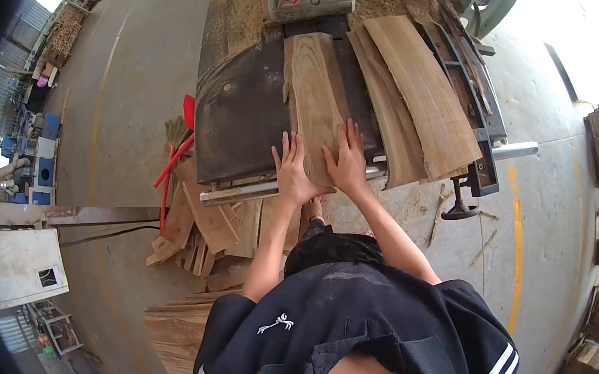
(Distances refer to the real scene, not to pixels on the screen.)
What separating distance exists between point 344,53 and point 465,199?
139.5 centimetres

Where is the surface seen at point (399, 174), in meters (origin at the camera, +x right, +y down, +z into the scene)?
(0.235, -0.030, 0.498)

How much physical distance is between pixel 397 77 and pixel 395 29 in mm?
181

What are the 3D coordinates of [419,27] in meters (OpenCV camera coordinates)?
(0.389, -0.542, 0.541)

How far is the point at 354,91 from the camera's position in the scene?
56.3 cm

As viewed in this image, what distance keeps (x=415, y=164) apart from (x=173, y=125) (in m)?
1.813

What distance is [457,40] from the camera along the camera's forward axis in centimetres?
53.0

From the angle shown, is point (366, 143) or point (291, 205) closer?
point (291, 205)

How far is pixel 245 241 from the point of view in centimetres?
135.2

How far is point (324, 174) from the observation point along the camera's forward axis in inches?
21.55

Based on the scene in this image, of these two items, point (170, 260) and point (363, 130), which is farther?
point (170, 260)

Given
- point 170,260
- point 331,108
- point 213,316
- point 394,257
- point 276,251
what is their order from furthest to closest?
point 170,260 → point 331,108 → point 276,251 → point 394,257 → point 213,316

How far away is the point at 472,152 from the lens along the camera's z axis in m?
0.433

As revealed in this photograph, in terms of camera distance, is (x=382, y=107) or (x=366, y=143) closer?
(x=382, y=107)

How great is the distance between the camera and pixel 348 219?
4.570 feet

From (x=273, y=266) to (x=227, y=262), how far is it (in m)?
1.097

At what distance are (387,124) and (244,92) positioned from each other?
410mm

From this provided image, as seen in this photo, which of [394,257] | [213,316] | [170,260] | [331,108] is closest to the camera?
[213,316]

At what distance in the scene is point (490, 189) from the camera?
46.4cm

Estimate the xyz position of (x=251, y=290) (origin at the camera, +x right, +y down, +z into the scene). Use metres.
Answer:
(-0.101, 0.212, 0.426)

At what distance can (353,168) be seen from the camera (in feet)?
1.605

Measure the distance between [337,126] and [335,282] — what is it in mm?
371

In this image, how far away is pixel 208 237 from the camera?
4.165ft
